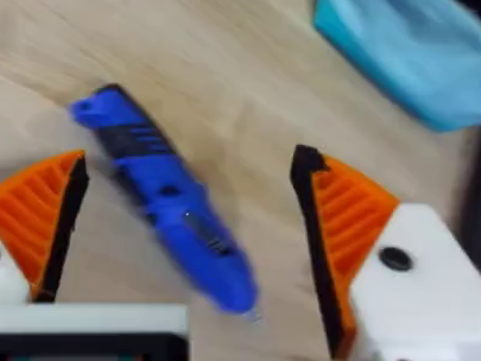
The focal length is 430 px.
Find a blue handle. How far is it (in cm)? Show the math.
Pixel: (168, 192)
Edge pixels: (96, 92), (249, 310)
Size in the image = √((249 - 96)² + (310 - 92)²) = 266 px
Actual size ≈ 19.7 cm
Depth = focal length · actual size / size in the image = 430 · 19.7 / 266 = 31.8 cm
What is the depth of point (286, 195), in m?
0.40
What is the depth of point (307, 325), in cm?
39.4
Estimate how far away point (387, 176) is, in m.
0.45
